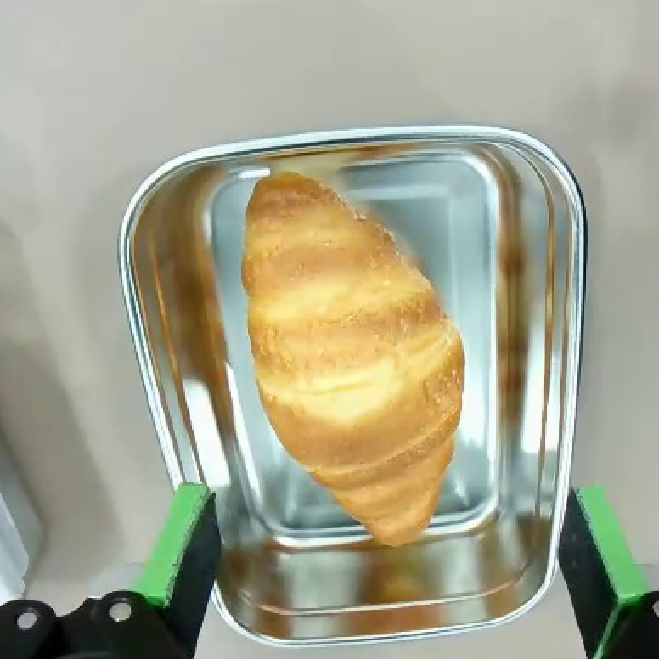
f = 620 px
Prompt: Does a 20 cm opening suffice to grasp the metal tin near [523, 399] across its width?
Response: yep

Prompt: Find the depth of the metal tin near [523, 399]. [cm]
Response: 22.0 cm

